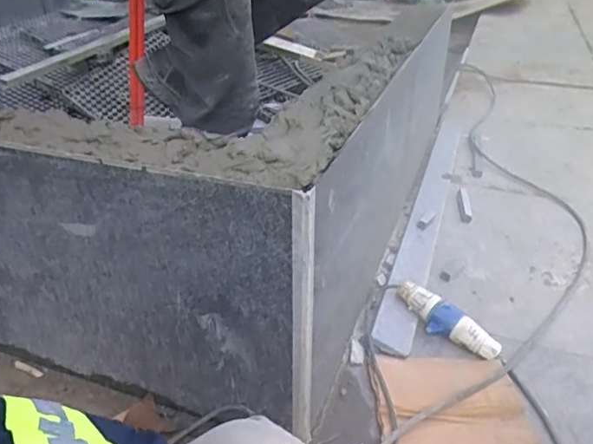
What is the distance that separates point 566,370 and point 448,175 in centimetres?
70.3

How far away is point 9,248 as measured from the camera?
2.451 feet

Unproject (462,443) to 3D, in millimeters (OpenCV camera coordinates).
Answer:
(227, 304, 741)

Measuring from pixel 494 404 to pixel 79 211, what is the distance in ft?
2.126

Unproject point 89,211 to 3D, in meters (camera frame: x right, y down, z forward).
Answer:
(-0.259, -0.014, 0.659)

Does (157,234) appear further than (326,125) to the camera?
No

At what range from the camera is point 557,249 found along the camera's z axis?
1.208m

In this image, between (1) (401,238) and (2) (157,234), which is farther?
(1) (401,238)

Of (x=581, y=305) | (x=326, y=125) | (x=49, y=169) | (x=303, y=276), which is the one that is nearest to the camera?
(x=303, y=276)

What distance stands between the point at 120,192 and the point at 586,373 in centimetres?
78.4

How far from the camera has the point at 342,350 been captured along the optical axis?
0.897 meters

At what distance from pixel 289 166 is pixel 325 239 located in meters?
0.097

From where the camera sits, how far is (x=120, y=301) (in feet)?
2.373

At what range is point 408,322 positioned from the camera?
0.955m

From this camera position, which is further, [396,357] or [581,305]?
[581,305]

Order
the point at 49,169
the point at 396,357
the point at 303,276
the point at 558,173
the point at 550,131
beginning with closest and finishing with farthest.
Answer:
the point at 303,276, the point at 49,169, the point at 396,357, the point at 558,173, the point at 550,131

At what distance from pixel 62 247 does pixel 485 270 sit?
0.826 meters

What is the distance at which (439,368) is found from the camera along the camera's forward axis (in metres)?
0.873

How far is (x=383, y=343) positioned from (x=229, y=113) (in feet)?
1.796

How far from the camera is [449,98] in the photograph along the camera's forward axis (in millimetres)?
2174

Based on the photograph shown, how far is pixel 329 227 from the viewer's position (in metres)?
0.643

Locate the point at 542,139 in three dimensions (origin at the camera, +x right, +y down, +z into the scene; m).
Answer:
(0.811, -0.274, 1.795)

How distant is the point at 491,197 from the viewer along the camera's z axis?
1.438 metres
